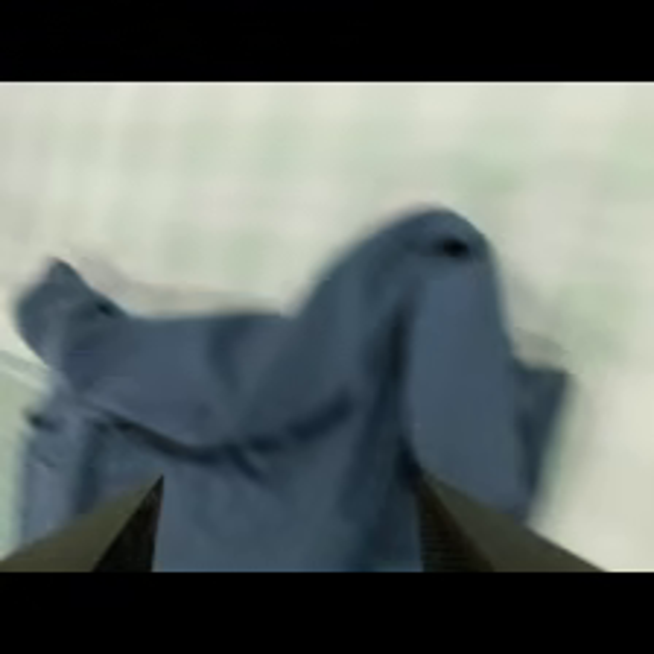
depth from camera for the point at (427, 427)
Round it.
Maybe 32 cm.
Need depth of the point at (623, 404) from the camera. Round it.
Its depth is about 32 cm.
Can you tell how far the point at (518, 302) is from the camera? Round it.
The point at (518, 302) sits about 35 cm away.
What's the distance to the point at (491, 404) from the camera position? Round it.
I'd estimate 32 cm.
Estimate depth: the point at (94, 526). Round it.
15 cm, roughly.
